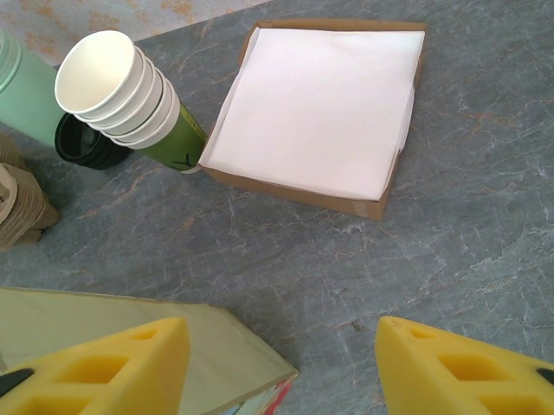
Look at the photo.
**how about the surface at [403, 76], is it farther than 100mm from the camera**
Yep.

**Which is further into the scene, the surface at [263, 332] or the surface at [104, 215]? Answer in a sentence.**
That would be the surface at [104, 215].

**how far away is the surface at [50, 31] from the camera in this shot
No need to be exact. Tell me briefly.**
576mm or so.

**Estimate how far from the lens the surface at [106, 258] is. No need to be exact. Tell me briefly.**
Approximately 452mm.

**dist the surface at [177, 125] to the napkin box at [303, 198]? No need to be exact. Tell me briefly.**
Straight line: 158mm.

